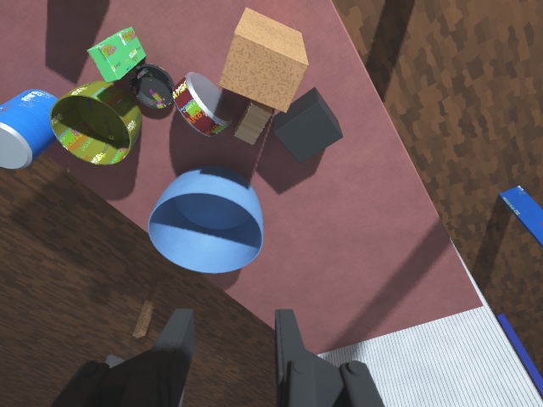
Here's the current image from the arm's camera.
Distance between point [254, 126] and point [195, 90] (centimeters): 10.7 centimetres
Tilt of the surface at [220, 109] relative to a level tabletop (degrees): 90°
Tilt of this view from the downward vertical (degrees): 40°
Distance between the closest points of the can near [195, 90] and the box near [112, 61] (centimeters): 5.1 centimetres
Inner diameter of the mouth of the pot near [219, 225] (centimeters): 18.4 centimetres
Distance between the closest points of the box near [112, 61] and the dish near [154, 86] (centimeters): 0.7 centimetres
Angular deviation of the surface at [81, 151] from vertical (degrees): 1°
